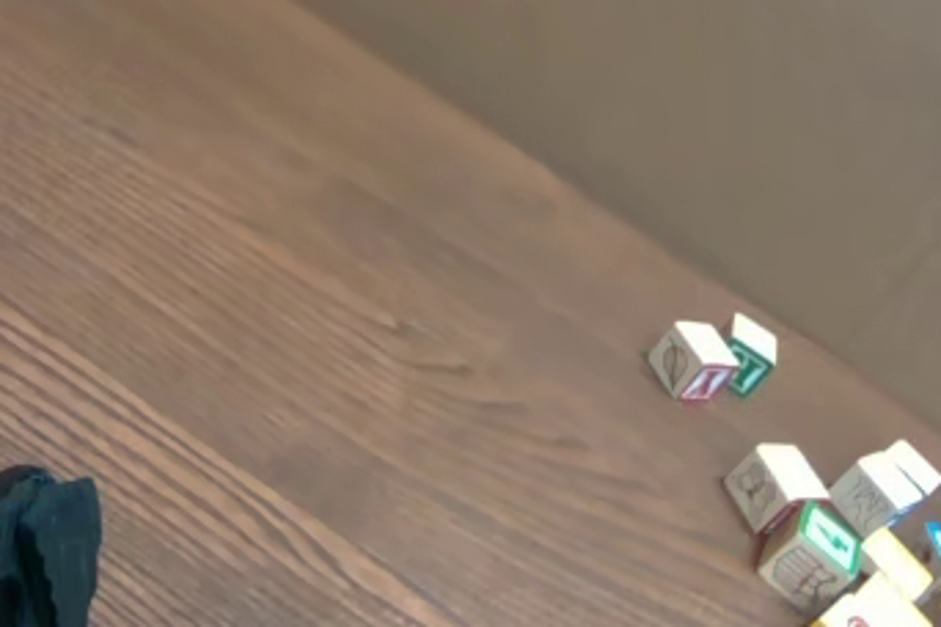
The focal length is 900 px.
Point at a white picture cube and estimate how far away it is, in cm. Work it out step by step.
Location: (774, 479)
Edges: (737, 501), (807, 463)
Span in the image = √((807 − 737)² + (501 − 463)²) = 80 px
Real span ≈ 3.8 cm
Distance = focal length × real span ÷ span in the image = 900 × 3.8 ÷ 80 = 42.8 cm
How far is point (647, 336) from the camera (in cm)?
51.1
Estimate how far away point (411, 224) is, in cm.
48.1
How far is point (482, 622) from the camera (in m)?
0.298
